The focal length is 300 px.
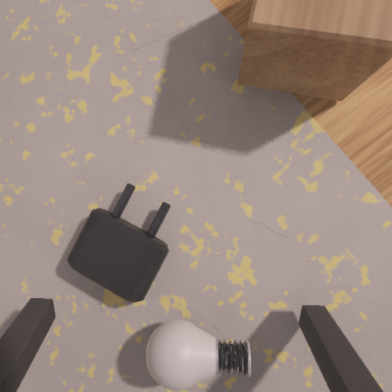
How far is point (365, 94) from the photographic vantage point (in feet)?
0.478

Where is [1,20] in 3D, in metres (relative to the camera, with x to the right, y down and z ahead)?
(-0.105, -0.095, 0.158)

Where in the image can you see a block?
(321, 44)

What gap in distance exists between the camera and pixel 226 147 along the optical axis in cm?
14.8

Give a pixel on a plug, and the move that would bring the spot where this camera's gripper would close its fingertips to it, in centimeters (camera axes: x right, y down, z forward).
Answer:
[119, 250], offset (-2.5, -2.5, 0.3)

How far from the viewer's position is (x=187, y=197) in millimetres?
148

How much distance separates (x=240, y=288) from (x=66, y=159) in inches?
4.21

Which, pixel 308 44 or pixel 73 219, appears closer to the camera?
pixel 308 44

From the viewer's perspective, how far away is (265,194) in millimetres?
146

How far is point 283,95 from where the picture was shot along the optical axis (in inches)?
5.80

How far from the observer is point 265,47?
11.2 cm

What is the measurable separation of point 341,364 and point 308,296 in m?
0.039

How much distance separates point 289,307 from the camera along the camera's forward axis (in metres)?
0.142

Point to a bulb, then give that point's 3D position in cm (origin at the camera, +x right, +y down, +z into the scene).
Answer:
[192,355], at (-0.2, 6.3, 12.0)

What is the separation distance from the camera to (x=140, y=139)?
0.151 metres

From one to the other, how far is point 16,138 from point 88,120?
0.040 m

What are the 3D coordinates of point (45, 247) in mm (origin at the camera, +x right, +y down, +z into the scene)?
(-77, 26, 151)

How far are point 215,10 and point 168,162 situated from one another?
7.9 cm
